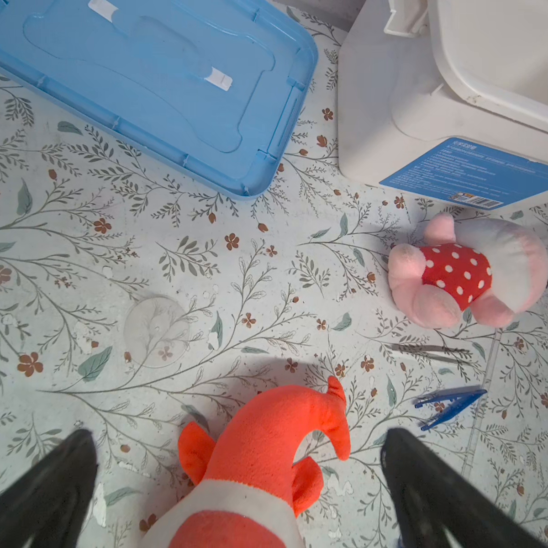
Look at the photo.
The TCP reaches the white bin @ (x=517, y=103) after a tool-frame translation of 20.2 centimeters right, 8.9 centimeters up and 18.5 centimeters forward.
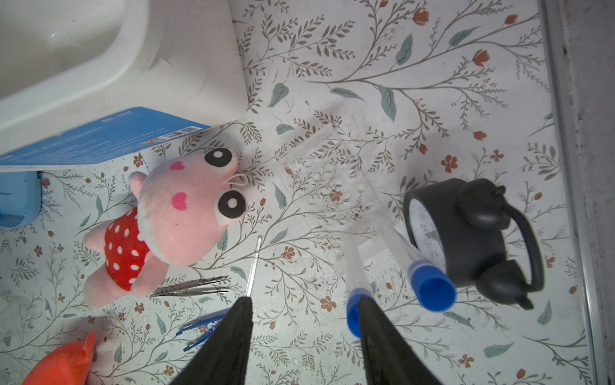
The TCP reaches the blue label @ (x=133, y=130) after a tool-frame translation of 16.4 centimeters left, 4.0 centimeters up and 14.9 centimeters forward.
